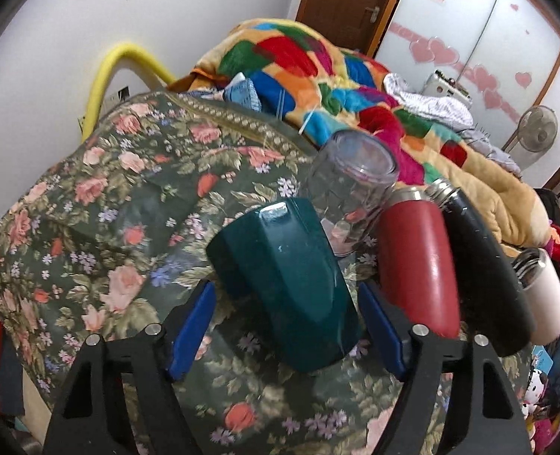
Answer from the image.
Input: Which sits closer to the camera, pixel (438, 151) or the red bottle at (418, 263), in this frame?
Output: red bottle at (418, 263)
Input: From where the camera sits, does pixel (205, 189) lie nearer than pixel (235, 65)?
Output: yes
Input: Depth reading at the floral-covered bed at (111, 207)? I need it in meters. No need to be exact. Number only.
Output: 0.19
